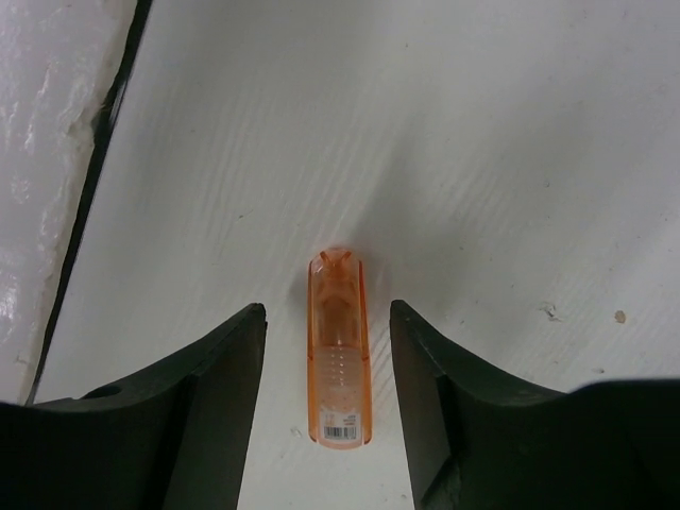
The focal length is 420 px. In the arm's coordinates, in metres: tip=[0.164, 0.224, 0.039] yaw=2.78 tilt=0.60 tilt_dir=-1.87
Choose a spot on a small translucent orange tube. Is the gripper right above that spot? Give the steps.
Small translucent orange tube: at (341, 352)
Going straight down, the gripper lands at: (329, 302)
Offset right in the picture ≈ 0.004 m
Offset up in the picture ≈ -0.019 m
Picture right, in the arm's axes = (cos(yaw), sin(yaw)) = (cos(2.78), sin(2.78)) = (-0.935, 0.354)
Picture up, in the arm's axes = (-sin(yaw), cos(yaw)) = (-0.354, -0.935)
Move = offset right × picture right + offset up × picture up = 0.004 × (-0.935, 0.354) + (-0.019) × (-0.354, -0.935) = (0.003, 0.019) m
Goal = tip + move = (0.164, 0.224) + (0.003, 0.019) = (0.167, 0.243) m
Distance to move = √(0.003² + 0.019²) = 0.019 m
Lined up (within 0.02 m)? 0.019 < 0.02, so yes
